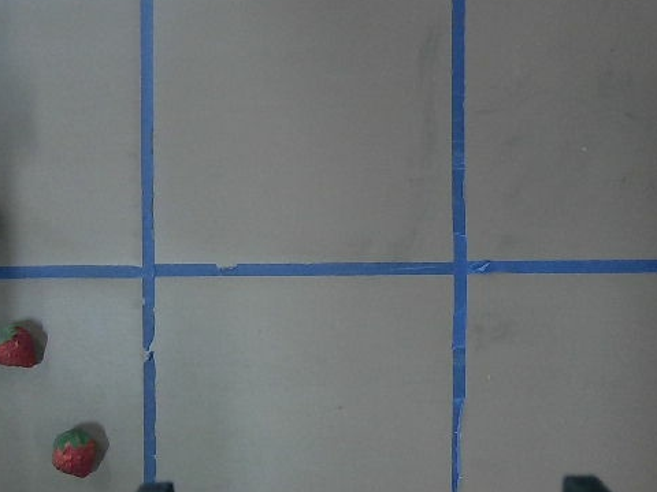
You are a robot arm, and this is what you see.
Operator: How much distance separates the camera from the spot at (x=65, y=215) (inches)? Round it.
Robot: 20 in.
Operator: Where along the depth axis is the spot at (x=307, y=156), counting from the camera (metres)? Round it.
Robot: I'd estimate 0.50 m.
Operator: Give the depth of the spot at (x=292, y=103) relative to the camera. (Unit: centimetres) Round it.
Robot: Looks like 50 cm.
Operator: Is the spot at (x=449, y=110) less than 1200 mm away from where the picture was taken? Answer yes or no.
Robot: Yes.
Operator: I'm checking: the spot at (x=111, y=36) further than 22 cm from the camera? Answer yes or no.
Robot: Yes.
